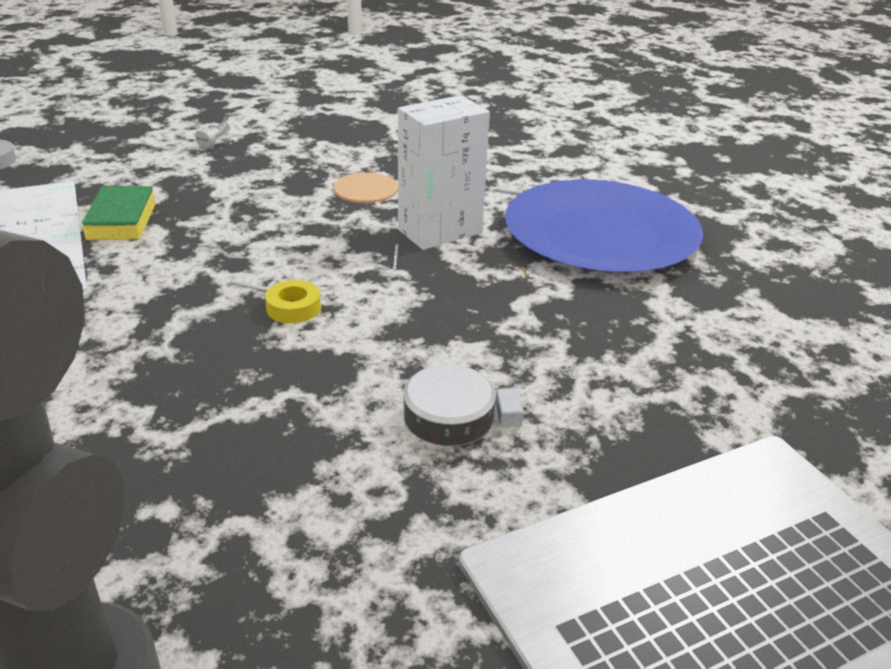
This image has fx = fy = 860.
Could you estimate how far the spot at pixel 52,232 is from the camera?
Roughly 1.084 m.

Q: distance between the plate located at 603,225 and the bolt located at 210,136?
Roughly 0.603 m.

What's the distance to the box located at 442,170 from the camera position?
Roughly 1.028 m.

